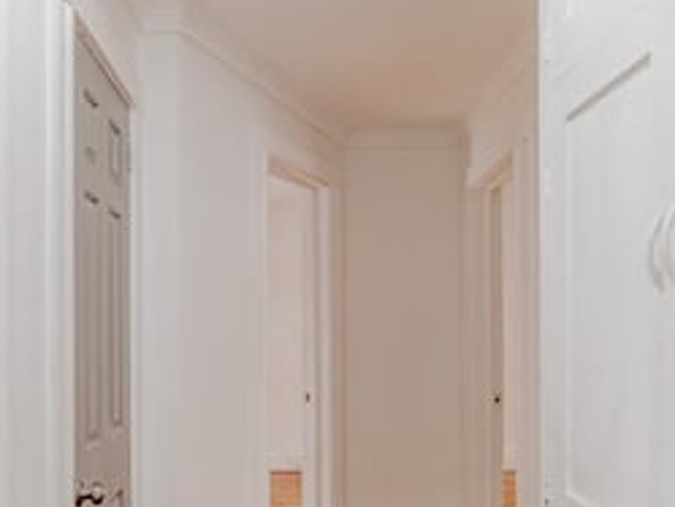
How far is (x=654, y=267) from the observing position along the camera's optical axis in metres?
1.35

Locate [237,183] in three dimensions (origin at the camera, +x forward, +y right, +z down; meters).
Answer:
(3.94, -0.42, -0.28)

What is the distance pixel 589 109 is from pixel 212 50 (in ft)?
7.25

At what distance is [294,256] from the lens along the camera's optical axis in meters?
8.27

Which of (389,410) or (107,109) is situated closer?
(107,109)

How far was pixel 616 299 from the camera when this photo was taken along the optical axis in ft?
5.11

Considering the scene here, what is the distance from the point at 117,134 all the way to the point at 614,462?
1.95 meters

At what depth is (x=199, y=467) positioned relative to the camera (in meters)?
3.49

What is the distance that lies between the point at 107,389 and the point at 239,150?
1493 millimetres

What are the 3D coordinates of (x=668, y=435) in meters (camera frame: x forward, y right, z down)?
(1.32, 0.44, 0.25)

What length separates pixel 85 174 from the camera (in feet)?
8.31

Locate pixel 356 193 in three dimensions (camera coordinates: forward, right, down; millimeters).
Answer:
(5454, 96, -327)

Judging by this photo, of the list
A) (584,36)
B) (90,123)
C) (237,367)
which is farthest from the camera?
(237,367)

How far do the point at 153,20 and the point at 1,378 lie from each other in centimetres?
194

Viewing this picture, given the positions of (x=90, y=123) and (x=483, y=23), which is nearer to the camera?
(x=90, y=123)

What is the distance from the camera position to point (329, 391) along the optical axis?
5073 millimetres

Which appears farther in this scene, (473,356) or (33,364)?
(473,356)

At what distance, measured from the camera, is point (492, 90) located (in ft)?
15.0

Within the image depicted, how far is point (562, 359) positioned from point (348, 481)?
3.62 m

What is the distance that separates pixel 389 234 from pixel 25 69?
141 inches

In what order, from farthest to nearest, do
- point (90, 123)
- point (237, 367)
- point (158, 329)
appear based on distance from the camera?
point (237, 367) → point (158, 329) → point (90, 123)

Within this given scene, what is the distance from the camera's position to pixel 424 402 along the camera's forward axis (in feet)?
17.5

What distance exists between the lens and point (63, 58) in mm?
2253
